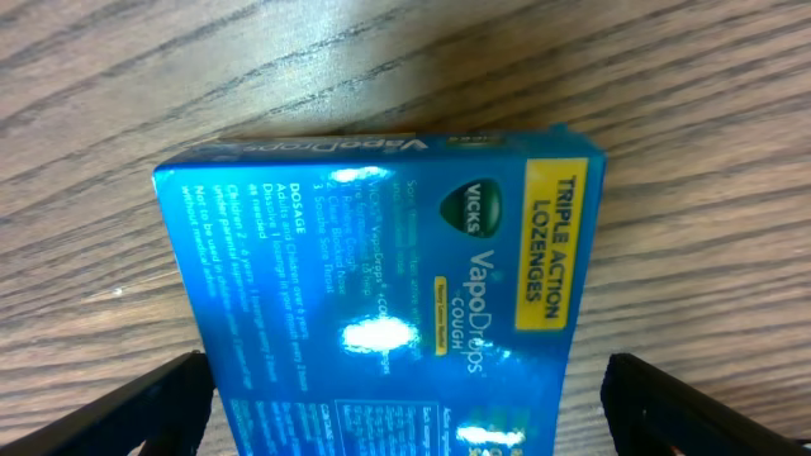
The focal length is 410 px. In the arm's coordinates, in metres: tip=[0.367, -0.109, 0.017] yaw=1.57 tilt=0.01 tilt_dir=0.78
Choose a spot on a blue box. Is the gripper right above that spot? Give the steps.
Blue box: at (382, 252)
Spot straight below the gripper: (400, 377)
Offset right in the image ≈ -0.003 m
Offset up in the image ≈ 0.033 m
Image right, in the arm's axes = (cos(yaw), sin(yaw)) = (cos(1.57), sin(1.57)) = (0.001, 1.000)
Image up, in the arm's axes = (-sin(yaw), cos(yaw)) = (-1.000, 0.001)
Move = offset right * image right + offset up * image up = -0.003 * (0.001, 1.000) + 0.033 * (-1.000, 0.001) = (-0.033, -0.003) m
Goal = tip + move = (0.367, -0.109) + (-0.033, -0.003) = (0.334, -0.112) m
Distance to move = sqrt((-0.033)^2 + (-0.003)^2) = 0.033 m
Lined up (within 0.02 m)? 0.033 >= 0.02, so no
